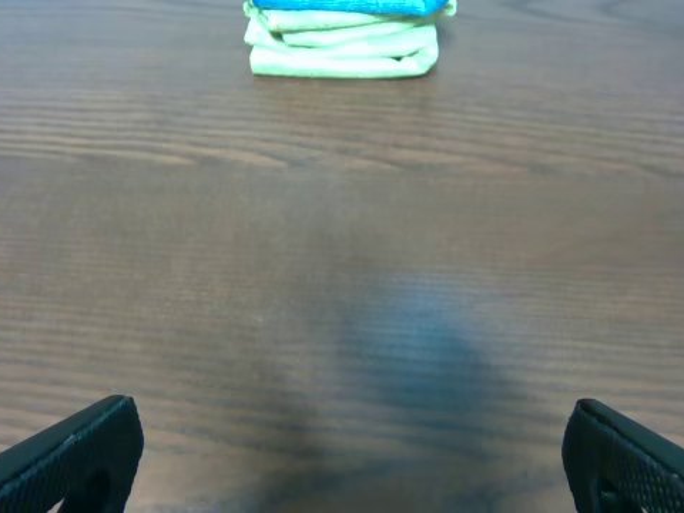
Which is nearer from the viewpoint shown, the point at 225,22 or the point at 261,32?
the point at 261,32

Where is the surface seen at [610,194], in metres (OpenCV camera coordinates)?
(0.172, -0.040, 0.291)

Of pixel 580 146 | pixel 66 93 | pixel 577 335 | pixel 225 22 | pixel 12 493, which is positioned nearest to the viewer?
pixel 12 493

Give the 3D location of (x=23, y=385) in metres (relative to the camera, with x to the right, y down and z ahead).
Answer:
(-0.145, 0.059, 0.211)

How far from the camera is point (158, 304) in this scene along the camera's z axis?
0.238 meters

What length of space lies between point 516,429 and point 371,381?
0.220ft

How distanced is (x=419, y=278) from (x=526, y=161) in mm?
127

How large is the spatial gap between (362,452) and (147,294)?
135 mm

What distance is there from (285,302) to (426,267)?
0.260ft

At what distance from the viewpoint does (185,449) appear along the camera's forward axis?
0.641 ft

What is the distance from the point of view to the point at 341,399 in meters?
0.209

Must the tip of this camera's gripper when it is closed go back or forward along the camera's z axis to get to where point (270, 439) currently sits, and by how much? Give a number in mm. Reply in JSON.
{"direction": "forward", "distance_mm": 103}

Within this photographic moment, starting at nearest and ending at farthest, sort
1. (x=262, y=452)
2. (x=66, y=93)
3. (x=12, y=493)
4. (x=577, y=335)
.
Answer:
(x=12, y=493) < (x=262, y=452) < (x=577, y=335) < (x=66, y=93)

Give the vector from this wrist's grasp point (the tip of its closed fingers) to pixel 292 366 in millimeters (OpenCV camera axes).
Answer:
(-24, 18, 123)

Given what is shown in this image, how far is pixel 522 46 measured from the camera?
40.3cm

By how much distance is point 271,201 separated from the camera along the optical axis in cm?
28.3

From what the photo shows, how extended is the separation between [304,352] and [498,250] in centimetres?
12.5

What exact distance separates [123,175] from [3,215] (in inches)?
2.76

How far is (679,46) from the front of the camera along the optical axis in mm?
409

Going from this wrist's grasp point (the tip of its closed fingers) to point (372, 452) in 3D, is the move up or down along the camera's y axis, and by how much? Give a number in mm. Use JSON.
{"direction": "down", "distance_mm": 49}

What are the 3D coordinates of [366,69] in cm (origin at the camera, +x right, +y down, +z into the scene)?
(1.9, -14.4, 35.6)

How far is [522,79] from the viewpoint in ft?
1.216

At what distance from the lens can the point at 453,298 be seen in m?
0.243

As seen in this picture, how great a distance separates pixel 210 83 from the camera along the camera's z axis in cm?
36.0

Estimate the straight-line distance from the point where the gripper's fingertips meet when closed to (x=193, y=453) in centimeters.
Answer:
12.7

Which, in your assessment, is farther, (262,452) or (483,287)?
(483,287)
